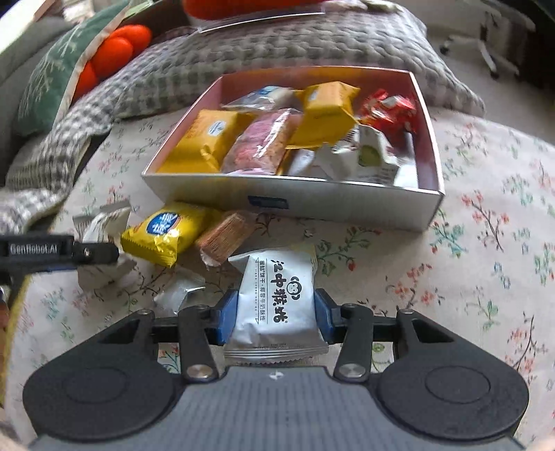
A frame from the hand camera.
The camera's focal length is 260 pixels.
### How far off is the spot at column 450, row 172 from the spot at column 331, row 205 (m)? Number only.
0.135

### Okay, how far behind the spot at column 331, row 205 does the spot at column 414, row 43 sit (m)? Number only.
0.061

### How much further away from here is the spot at column 62, row 188 than the spot at column 450, row 172 (m)? Number only.
0.109

### Please report the distance between the lens and the spot at column 478, row 312. [m] Number only.
0.136

### Of the spot at column 108, row 317 and the spot at column 264, row 269, which lies nearer to the camera?
spot at column 264, row 269

### Can you estimate how far the spot at column 414, row 43 is from the spot at column 108, row 317 (m)? Number only.
0.492

